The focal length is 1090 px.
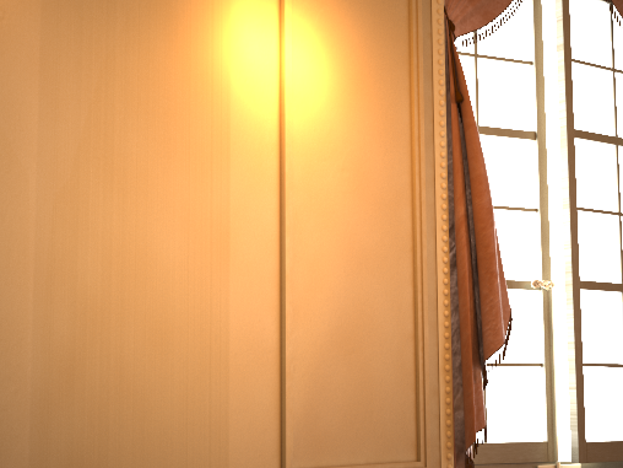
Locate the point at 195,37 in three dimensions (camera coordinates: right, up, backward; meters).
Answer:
(-0.34, 0.57, -3.16)

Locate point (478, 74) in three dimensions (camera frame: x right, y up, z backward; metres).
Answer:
(0.68, 0.65, -4.48)

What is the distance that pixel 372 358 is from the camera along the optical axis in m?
3.69

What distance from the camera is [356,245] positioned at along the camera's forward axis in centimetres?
369

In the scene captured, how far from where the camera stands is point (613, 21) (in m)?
4.75

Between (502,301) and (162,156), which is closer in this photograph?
(162,156)

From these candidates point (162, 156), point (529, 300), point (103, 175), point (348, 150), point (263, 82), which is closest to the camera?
point (103, 175)

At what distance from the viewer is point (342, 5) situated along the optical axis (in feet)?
12.4

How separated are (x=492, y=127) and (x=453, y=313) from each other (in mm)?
853

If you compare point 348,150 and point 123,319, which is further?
point 348,150

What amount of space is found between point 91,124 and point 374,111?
4.48 feet

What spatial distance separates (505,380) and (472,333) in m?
0.51

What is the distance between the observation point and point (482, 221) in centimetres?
393

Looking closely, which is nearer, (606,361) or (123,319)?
(123,319)

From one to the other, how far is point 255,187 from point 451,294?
3.52ft

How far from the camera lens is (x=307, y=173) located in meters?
3.55

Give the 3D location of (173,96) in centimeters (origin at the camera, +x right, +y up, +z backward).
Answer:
(-39, 39, -305)

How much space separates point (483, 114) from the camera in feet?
14.6

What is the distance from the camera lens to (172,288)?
2.98 meters

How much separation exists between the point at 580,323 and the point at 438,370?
2.62 feet

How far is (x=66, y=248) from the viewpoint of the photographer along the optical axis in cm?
259

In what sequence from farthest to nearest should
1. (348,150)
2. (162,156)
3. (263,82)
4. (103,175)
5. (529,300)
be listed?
(529,300)
(348,150)
(263,82)
(162,156)
(103,175)

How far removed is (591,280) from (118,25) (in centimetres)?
243
